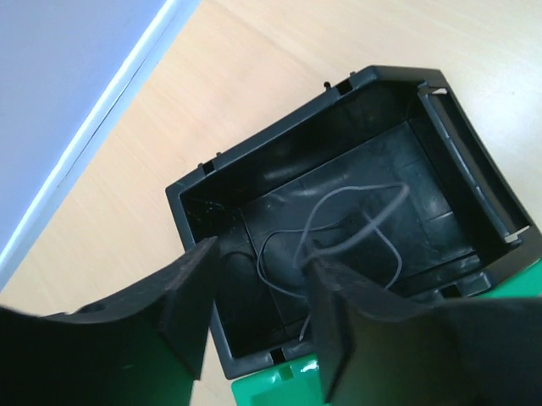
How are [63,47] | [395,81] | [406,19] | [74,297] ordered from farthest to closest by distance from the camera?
[74,297], [63,47], [406,19], [395,81]

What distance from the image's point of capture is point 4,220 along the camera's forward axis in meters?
0.372

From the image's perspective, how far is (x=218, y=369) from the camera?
0.268 meters

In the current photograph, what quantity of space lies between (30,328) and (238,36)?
301 millimetres

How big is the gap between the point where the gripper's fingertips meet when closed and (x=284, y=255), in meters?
0.108

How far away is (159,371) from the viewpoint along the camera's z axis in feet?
0.256

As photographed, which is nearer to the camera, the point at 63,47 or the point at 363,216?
the point at 363,216

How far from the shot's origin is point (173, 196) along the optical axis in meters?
0.206

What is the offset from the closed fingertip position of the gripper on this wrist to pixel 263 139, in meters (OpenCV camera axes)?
(0.000, -0.055, 0.038)

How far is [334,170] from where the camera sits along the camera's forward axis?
0.246m

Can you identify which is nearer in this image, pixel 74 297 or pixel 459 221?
pixel 459 221

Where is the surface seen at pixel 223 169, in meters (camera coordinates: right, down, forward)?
(-0.029, -0.023, 0.196)

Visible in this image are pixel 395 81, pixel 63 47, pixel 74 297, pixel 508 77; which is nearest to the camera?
pixel 395 81

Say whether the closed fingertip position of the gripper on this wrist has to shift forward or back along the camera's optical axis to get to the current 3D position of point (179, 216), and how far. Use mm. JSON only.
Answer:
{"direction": "forward", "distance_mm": 53}

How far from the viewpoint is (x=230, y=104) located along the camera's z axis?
0.288m

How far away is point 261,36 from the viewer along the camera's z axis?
284 mm

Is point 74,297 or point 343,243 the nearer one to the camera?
point 343,243

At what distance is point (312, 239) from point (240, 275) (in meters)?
0.060

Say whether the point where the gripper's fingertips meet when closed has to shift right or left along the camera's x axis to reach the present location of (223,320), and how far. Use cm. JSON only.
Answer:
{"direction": "left", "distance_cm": 2.2}

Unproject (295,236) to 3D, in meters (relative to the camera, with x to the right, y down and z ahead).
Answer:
(0.017, 0.022, 0.253)

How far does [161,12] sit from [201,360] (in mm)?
341

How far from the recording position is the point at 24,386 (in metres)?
0.041

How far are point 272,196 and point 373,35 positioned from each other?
144 millimetres

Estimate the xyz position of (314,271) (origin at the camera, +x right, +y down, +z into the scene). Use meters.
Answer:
(0.016, 0.024, 0.125)

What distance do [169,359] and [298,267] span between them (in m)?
0.170

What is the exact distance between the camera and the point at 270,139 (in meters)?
0.186
